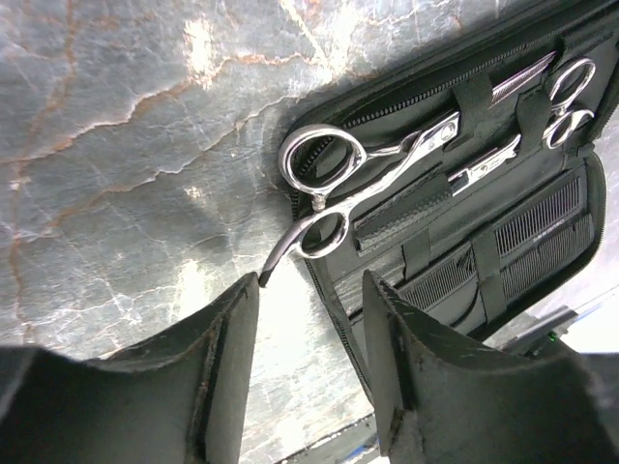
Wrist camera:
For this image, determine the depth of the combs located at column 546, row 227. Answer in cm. 25.7
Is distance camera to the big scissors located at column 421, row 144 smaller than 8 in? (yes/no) Yes.
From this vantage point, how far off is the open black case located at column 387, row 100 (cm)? 13.9
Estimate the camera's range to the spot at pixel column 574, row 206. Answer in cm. 26.3
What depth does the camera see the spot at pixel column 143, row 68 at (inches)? 3.9
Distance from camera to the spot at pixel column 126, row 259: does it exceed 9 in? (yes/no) No.
